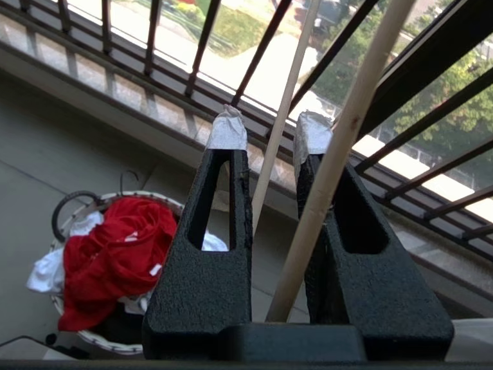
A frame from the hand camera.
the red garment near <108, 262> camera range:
836 mm
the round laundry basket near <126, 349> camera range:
859 mm
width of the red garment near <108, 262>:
161 mm
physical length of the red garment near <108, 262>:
289 mm
